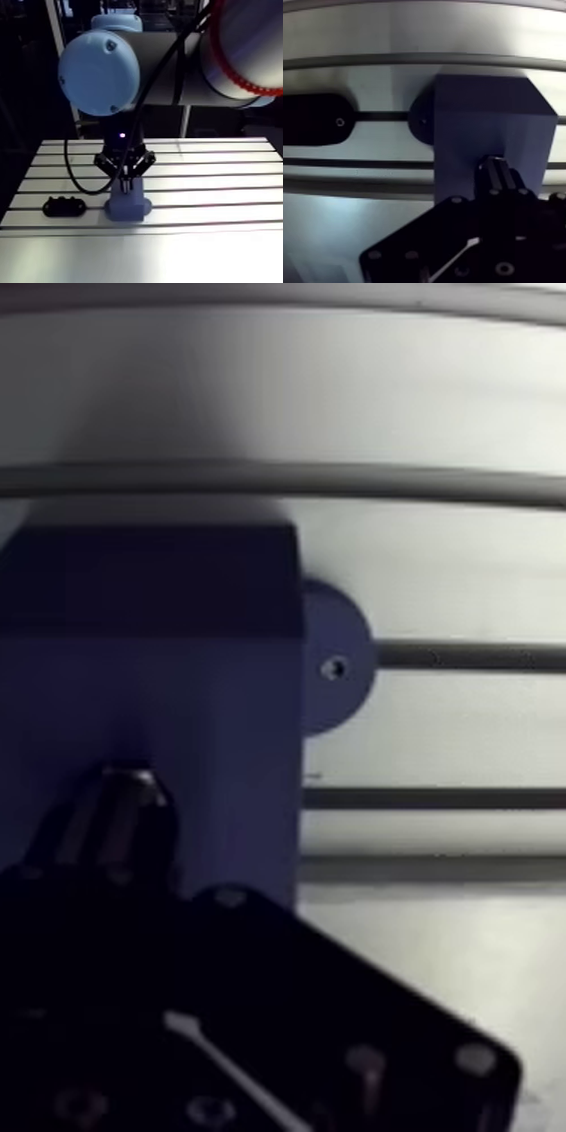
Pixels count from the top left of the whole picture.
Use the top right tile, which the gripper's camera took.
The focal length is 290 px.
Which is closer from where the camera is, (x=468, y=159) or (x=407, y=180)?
(x=468, y=159)

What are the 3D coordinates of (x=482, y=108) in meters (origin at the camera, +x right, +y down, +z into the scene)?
(0.034, -0.019, 0.167)

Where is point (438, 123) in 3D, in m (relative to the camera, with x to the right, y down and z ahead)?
(0.008, -0.010, 0.166)

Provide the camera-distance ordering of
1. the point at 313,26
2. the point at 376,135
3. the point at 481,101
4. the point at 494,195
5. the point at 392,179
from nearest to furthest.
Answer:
1. the point at 494,195
2. the point at 481,101
3. the point at 313,26
4. the point at 376,135
5. the point at 392,179

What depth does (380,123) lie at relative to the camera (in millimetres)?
247

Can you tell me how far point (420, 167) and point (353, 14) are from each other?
0.149 m

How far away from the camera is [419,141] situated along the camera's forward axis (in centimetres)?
25.4

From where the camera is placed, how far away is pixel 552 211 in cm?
10.8

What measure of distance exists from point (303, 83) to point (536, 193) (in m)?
0.206

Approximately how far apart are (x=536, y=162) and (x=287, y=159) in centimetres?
23.9

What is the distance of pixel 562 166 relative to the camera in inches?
10.39

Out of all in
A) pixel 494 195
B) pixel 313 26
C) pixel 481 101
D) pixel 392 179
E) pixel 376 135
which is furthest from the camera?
pixel 392 179

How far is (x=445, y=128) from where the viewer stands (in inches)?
6.58

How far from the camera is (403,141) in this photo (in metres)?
0.255

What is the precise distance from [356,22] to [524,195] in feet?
0.556

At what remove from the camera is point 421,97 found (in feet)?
0.751

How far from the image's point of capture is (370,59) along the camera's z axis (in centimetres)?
22.4

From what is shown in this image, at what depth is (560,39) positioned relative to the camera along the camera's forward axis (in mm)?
199

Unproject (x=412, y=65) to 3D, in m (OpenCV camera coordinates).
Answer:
(-0.010, -0.059, 0.219)

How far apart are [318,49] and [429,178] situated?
0.155 metres

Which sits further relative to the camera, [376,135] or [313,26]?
[376,135]

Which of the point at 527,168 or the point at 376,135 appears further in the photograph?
the point at 376,135

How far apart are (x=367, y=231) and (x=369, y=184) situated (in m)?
0.059
